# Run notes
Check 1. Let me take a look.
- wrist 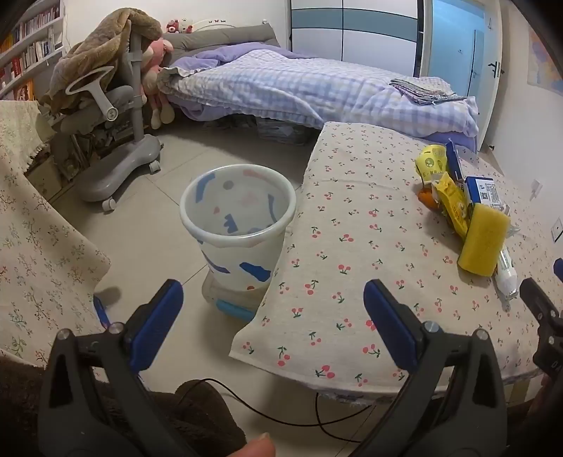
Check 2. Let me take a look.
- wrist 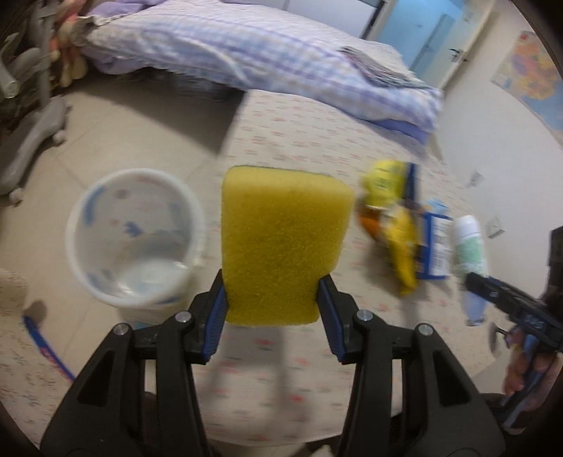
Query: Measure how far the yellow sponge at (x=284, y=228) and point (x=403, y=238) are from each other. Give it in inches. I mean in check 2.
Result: around 7.9 in
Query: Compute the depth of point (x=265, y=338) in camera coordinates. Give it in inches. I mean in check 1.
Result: around 7.3 in
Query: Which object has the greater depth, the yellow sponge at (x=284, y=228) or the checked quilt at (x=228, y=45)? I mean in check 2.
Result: the checked quilt
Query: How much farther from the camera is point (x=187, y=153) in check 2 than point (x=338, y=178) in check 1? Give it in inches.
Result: 12.9 in
